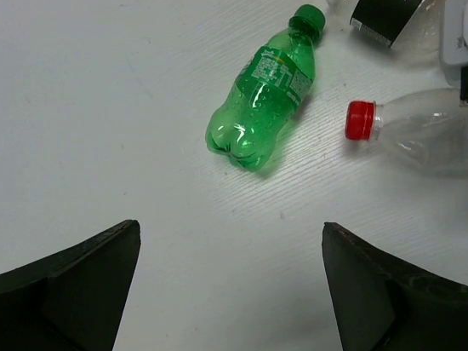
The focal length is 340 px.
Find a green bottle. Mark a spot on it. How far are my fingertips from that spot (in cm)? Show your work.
Where the fingertips would meet: at (229, 229), depth ≈ 14.9 cm
Green bottle: at (265, 90), depth ≈ 27.7 cm
Ahead = object depth − fingertip depth = 27.7 − 14.9 = 12.8 cm
Right of the fingertips ≈ 2.5 cm
Down from the fingertips ≈ -10.0 cm
Total distance = √(ahead² + right² + down²) = √(12.8² + 2.5² + (-10.0)²) = 16.4 cm
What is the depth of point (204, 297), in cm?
33.7
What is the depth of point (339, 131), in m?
0.315
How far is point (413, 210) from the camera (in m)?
0.296
